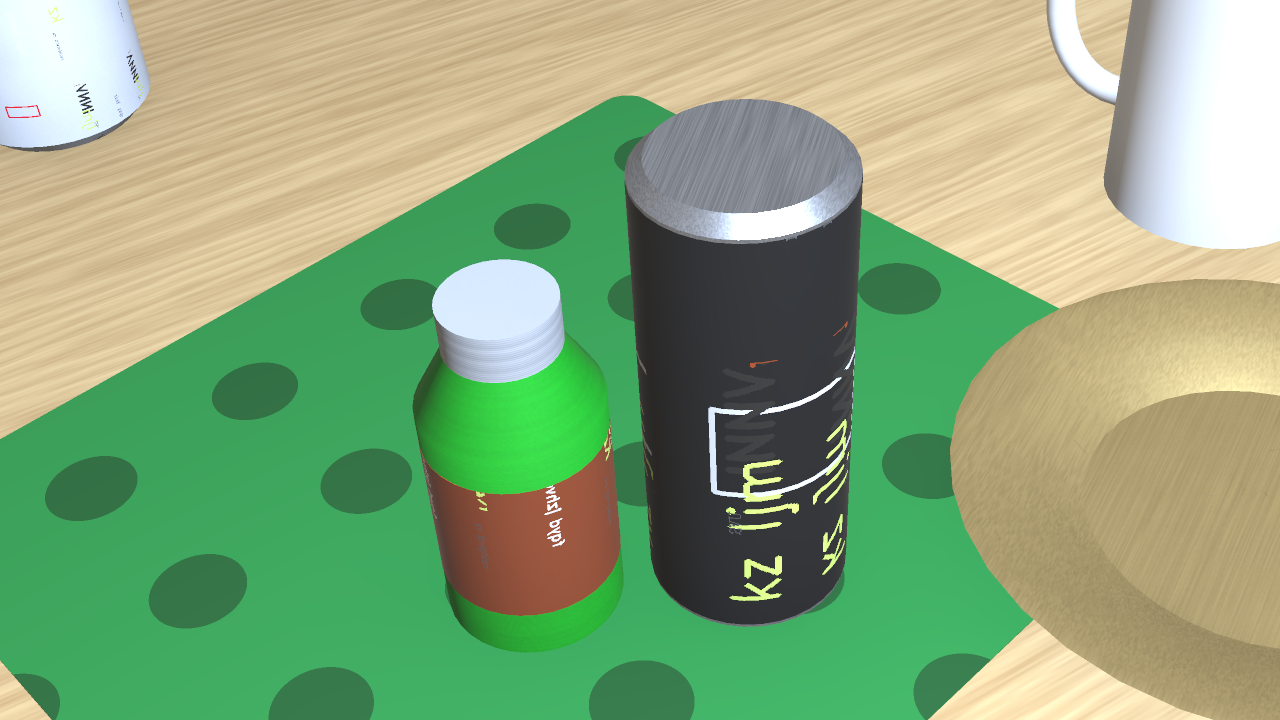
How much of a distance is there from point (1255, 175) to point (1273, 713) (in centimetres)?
20.4

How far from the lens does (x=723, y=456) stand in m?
0.388

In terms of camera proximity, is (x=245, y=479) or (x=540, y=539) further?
(x=245, y=479)

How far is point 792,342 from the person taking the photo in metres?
0.366

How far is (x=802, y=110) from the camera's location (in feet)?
1.228

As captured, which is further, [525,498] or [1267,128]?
[1267,128]

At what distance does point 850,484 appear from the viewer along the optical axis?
0.470 meters

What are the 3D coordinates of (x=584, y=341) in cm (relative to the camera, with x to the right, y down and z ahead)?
(-1.8, -0.6, 52.4)

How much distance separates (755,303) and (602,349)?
169 mm

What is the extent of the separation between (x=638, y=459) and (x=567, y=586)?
0.242 feet

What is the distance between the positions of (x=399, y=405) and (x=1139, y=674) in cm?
23.2

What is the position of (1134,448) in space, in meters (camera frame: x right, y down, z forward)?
(0.142, 0.025, 0.470)

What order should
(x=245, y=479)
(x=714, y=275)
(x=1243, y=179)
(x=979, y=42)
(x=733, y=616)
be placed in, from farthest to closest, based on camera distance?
(x=979, y=42), (x=1243, y=179), (x=245, y=479), (x=733, y=616), (x=714, y=275)

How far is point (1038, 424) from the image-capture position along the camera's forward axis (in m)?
0.469

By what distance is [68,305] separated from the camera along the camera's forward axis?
0.553 metres

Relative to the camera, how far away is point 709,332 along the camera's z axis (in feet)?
1.193

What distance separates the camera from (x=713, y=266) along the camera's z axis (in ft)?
1.151
